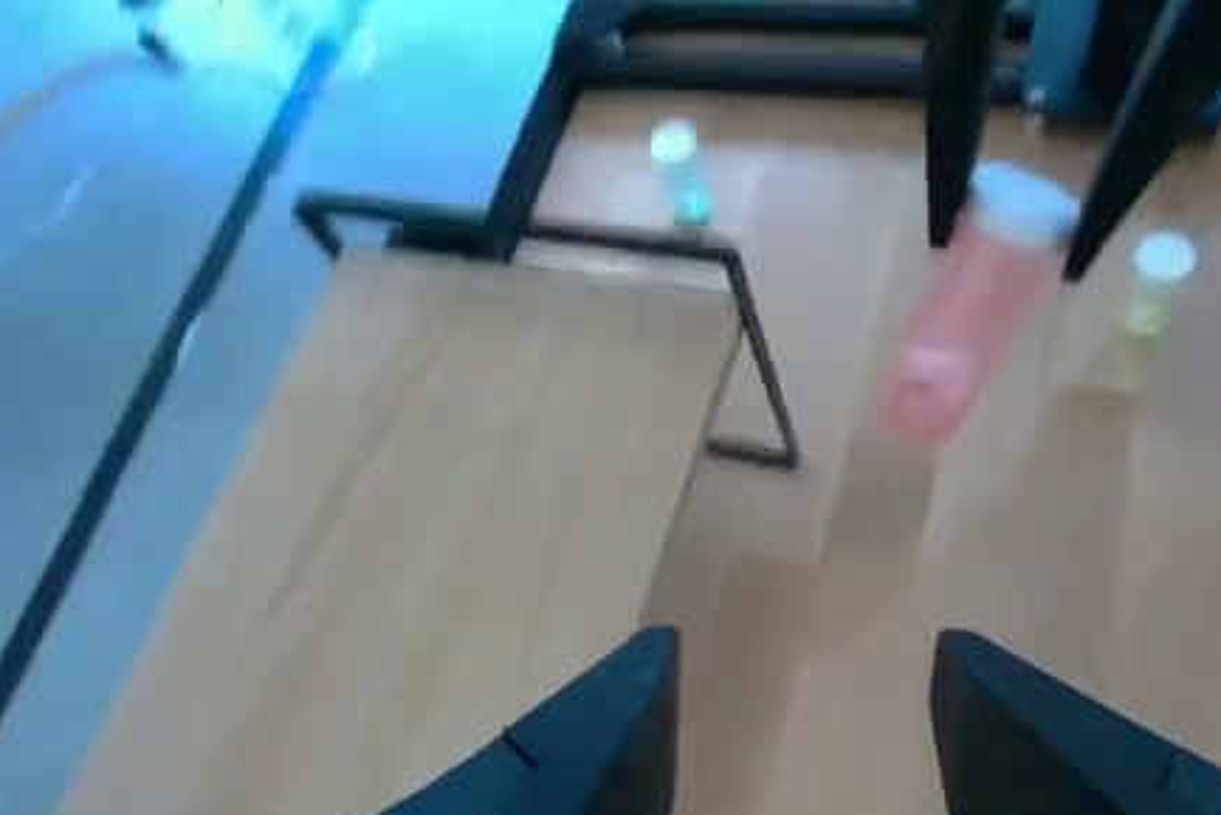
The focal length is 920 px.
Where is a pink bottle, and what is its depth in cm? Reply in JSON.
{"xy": [1005, 258], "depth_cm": 20.6}
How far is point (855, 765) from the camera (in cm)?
43.7
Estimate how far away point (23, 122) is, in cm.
208.5
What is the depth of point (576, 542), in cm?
34.7
